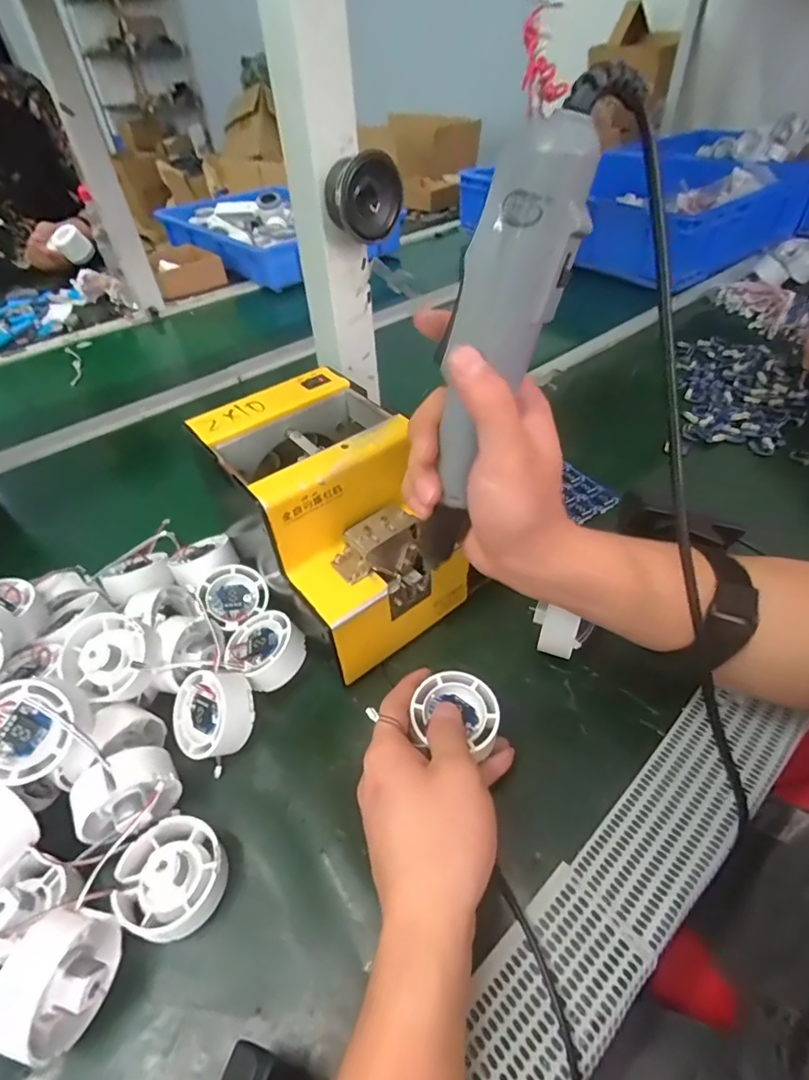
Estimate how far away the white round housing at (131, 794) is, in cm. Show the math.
Edges: (71, 814), (177, 773)
True size ≈ 6.6 cm
Apparent size = sqrt((177 - 71)^2 + (814 - 773)^2) = 114 px
Focal length ≈ 500 px
Distance = focal length * true size / apparent size = 500 * 6.6 / 114 = 28.9 cm
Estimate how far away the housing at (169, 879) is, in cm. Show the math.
Edges: (169, 816), (169, 943)
True size ≈ 7.0 cm
Apparent size = 943 - 816 = 127 px
Distance = focal length * true size / apparent size = 500 * 7.0 / 127 = 27.6 cm
